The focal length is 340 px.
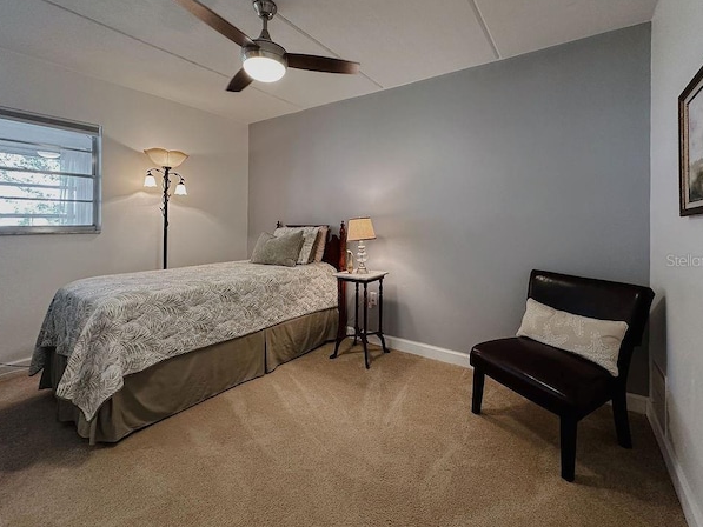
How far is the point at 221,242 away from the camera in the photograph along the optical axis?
4.29m

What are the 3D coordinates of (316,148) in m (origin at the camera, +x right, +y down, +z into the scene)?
(-0.39, -1.28, 3.76)

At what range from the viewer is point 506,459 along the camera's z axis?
67.8 inches

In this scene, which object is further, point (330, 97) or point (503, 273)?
point (330, 97)

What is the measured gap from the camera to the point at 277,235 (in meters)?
3.64

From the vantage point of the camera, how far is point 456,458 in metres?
1.74

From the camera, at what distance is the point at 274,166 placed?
4199mm

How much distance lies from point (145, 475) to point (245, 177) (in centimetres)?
358

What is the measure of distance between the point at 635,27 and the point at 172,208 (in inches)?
166

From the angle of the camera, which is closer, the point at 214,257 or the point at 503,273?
the point at 503,273

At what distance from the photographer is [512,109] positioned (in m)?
2.55

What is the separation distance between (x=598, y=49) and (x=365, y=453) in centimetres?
292

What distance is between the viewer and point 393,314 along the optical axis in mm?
3307

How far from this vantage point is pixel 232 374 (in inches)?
100

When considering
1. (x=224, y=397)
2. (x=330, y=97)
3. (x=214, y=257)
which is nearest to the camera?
(x=224, y=397)

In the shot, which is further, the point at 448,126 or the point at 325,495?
the point at 448,126

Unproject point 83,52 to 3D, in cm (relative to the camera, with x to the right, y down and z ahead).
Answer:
(-206, -163, 263)

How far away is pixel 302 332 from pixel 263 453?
138 cm

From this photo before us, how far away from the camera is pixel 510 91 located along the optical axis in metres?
2.55

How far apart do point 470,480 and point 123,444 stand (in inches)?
72.6

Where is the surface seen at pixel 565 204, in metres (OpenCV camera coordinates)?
(1.53, -0.42, 2.37)

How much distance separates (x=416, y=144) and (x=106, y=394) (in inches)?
112

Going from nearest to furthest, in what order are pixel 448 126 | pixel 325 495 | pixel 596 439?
pixel 325 495
pixel 596 439
pixel 448 126
